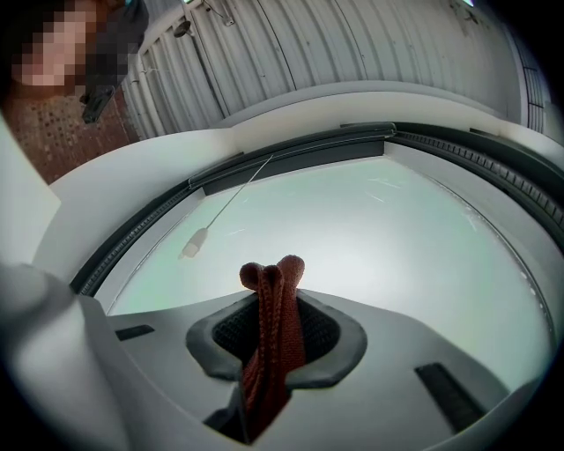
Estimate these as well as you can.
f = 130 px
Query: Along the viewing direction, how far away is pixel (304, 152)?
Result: Approximately 408 mm.
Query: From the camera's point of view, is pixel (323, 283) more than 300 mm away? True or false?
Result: False.
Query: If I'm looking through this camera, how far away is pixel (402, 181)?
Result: Looks like 227 mm.
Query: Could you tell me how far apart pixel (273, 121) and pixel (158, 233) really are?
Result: Around 1127 mm, point to point.
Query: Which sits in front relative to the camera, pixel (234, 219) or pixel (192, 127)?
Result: Pixel (234, 219), I think.
